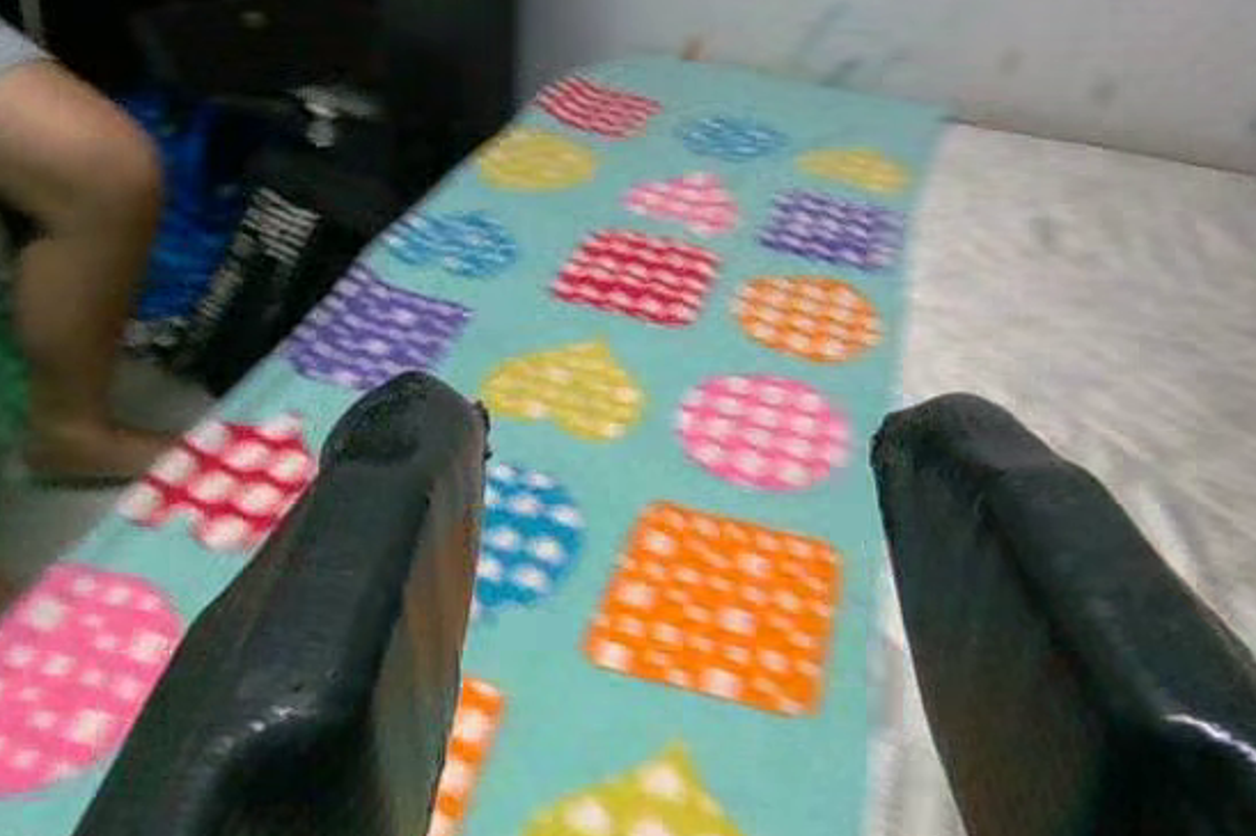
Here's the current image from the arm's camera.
- Guess how far the yellow heart at (x=576, y=388) is from the lens.
- 72.1 centimetres
- Planning a pinch grasp on the yellow heart at (x=576, y=388): how wide is it?
- 11.6 centimetres
